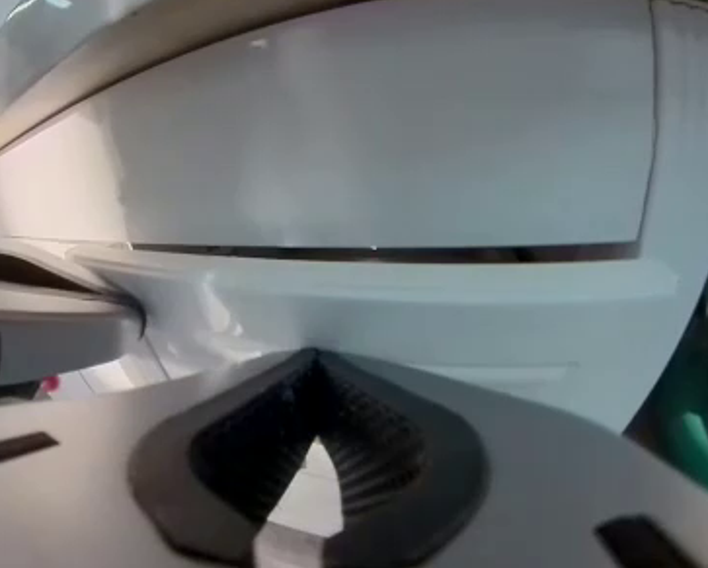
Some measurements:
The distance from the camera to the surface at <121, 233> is 14.2 cm.
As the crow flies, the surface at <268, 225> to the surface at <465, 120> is 8.4 cm.
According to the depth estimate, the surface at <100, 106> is 9.9 cm from the camera.
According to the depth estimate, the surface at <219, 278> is 10.9 cm from the camera.
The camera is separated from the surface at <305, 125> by 8.9 cm.
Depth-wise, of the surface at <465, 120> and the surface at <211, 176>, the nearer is the surface at <465, 120>.
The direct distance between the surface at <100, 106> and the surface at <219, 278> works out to 11.2 cm.
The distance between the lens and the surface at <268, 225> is 11.6 cm.
